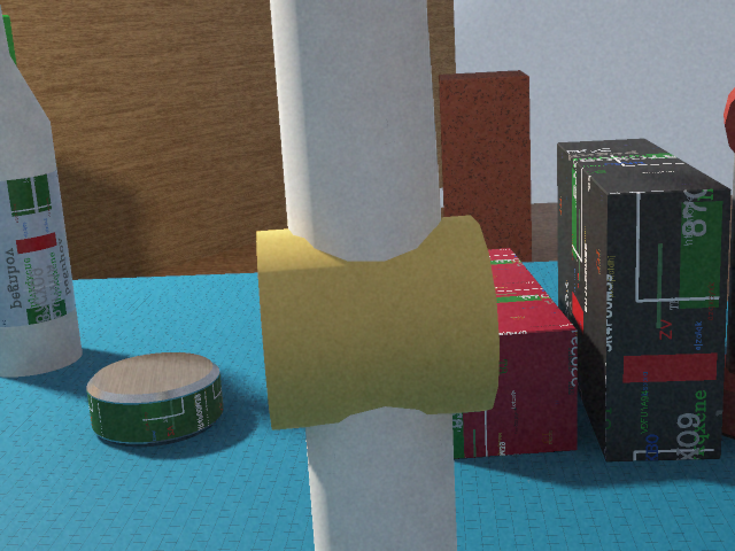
the box near <644, 296> observed depth (cm)	52.7
pixel <183, 503> camera distance (cm)	53.5
nearer to lens (pixel <74, 308> / the can near <155, 398>)	can near <155, 398>
depth to pixel <614, 256> (cm)	52.2
depth of pixel <10, 328> (cm)	73.8
far object pixel <377, 521> vs pixel <489, 412>	pixel <489, 412>
